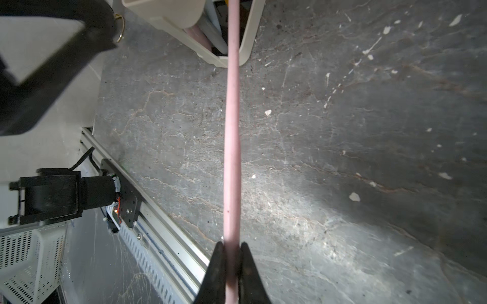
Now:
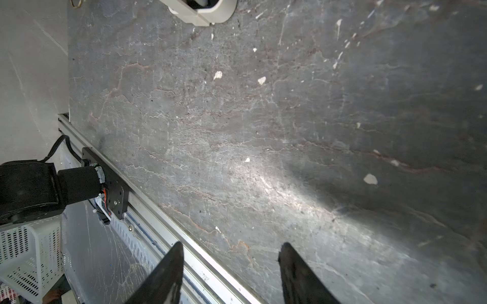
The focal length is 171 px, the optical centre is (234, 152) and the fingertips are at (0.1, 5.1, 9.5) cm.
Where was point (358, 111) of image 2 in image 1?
[343, 141]
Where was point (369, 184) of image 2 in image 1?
[353, 201]
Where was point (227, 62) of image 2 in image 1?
[240, 96]
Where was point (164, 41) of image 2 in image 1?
[188, 75]
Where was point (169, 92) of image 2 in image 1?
[189, 116]
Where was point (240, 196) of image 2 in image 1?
[245, 209]
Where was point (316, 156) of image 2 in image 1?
[311, 176]
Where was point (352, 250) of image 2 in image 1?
[341, 260]
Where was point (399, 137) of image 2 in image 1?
[375, 163]
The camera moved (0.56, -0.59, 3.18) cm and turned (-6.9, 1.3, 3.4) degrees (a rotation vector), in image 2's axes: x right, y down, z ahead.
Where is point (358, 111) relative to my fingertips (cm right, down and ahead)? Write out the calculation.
Match in image 1: (343, 141)
Lens distortion: small
With the camera's turn undone = (343, 141) rotated by (6.9, -1.3, -3.4) degrees = (338, 114)
Disparity in x = 338 − 358 = -20 px
Pixels from centre = 338 − 234 = 104 px
Depth = (focal length × move right − pixels from centre × move ahead) ÷ disparity = (171 × 0.56 − 104 × 3.18) ÷ (-20) = (95.76 − 330.72) ÷ (-20) = -234.96 ÷ (-20) = 11.7 cm
Right of the camera ≈ 8.5 cm
Down from the camera ≈ -2.6 cm
Offset = (right, down, depth) − fingertips = (8.5, -2.6, 11.7) − (0.1, 5.1, 9.5) = (8.4, -7.7, 2.2) cm
Would closing now pinch that exact spot? no
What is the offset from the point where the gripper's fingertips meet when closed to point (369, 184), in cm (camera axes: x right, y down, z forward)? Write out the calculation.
Match in image 1: (353, 201)
Lens distortion: small
With the camera's turn undone = (353, 201) rotated by (6.9, -1.3, -3.4) degrees = (347, 172)
Disparity in x = 347 − 369 = -22 px
Pixels from centre = 347 − 234 = 113 px
Depth = (focal length × move right − pixels from centre × move ahead) ÷ disparity = (171 × 0.56 − 113 × 3.18) ÷ (-22) = (95.76 − 359.34) ÷ (-22) = -263.58 ÷ (-22) = 12.0 cm
Right of the camera = (x − centre x) × depth ÷ focal length = (369 − 234) × 12.0 ÷ 171 = 9.5 cm
Down from the camera = (y − centre y) × depth ÷ focal length = (184 − 152) × 12.0 ÷ 171 = 2.2 cm
Offset = (right, down, depth) − fingertips = (9.5, 2.2, 12.0) − (0.1, 5.1, 9.5) = (9.4, -2.9, 2.5) cm
Would closing now pinch that exact spot? no
